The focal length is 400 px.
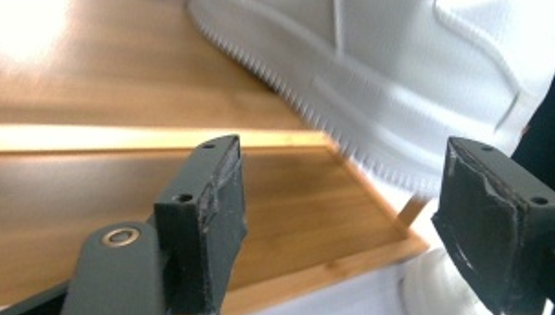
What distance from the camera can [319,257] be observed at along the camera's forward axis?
39.8cm

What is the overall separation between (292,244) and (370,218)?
13.5cm

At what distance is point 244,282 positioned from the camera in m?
0.340

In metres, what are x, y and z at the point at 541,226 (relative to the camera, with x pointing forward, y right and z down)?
(0.071, 0.051, 0.013)

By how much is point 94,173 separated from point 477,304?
14.30 inches

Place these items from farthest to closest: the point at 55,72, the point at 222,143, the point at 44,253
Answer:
1. the point at 44,253
2. the point at 55,72
3. the point at 222,143

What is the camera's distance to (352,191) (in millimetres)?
524

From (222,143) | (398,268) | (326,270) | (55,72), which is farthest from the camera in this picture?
(398,268)

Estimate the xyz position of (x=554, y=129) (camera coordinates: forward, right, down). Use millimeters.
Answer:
(975, 728, -76)

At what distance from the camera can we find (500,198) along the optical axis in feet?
0.262

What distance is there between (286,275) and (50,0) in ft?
0.883

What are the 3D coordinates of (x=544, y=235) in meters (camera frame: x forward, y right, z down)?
(0.072, 0.052, 0.015)

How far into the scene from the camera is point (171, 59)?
209 millimetres

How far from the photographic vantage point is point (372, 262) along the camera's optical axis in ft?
1.361

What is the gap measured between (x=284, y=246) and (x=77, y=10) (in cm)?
26.6

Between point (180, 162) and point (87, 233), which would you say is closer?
point (87, 233)

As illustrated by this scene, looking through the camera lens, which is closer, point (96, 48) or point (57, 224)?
point (96, 48)

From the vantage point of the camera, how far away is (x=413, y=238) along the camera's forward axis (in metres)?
0.480

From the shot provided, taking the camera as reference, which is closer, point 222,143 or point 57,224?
point 222,143

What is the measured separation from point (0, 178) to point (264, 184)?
24.1 centimetres

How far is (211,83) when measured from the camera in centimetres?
20.6

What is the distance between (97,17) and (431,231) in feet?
1.533

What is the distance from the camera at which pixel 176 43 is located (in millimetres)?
229
